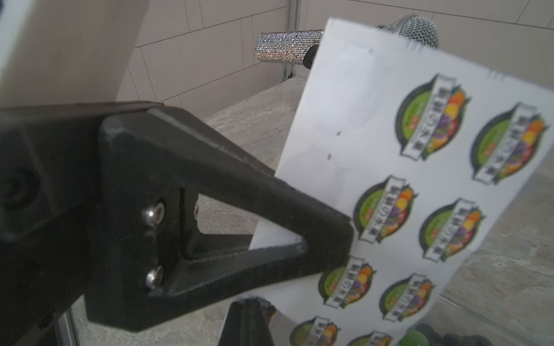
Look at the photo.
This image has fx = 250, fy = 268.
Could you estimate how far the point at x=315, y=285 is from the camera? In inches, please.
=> 3.9
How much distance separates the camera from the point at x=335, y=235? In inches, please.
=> 3.3
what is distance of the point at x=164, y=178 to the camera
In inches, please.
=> 2.6
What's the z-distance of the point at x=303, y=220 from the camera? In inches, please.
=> 3.2
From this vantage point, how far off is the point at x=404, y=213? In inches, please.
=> 3.5
